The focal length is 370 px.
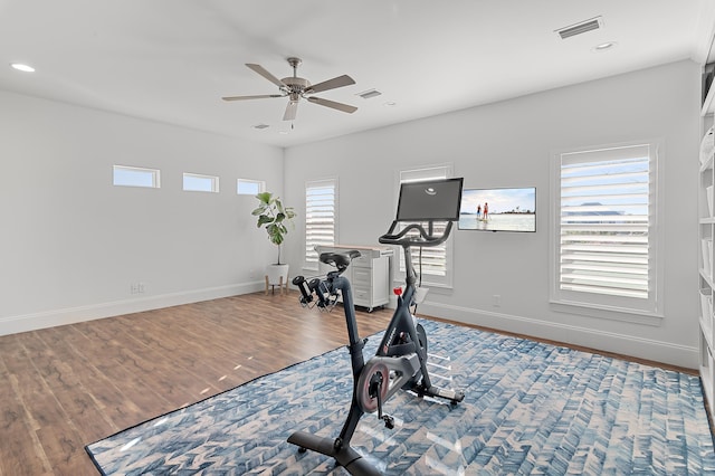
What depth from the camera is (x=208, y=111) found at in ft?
16.0

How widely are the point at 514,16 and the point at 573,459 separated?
9.43 feet

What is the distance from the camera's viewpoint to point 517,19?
2.67 m

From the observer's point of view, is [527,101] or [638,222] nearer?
[638,222]

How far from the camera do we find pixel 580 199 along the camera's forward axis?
379 cm

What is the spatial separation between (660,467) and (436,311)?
3109mm

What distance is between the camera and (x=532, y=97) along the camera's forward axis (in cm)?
413

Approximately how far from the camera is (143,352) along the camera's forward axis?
3.66 meters

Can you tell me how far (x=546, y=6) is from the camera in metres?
2.51

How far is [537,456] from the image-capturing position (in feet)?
6.63

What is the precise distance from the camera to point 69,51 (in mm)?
3207

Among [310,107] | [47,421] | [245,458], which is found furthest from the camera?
[310,107]

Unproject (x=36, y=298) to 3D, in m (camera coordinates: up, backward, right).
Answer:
(-0.74, -4.45, -3.90)

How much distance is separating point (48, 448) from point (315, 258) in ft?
15.6

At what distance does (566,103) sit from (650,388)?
2.80 m

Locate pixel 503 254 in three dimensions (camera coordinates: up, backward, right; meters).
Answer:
(-0.19, -4.38, 1.75)

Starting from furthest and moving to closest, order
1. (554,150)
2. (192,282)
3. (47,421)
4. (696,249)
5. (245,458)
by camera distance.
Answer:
1. (192,282)
2. (554,150)
3. (696,249)
4. (47,421)
5. (245,458)

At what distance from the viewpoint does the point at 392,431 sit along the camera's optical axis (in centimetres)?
226

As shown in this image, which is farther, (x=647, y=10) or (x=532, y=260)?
(x=532, y=260)

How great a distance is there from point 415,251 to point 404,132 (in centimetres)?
175

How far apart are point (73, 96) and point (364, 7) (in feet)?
12.8

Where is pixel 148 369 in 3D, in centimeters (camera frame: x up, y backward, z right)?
(-116, -324, -186)
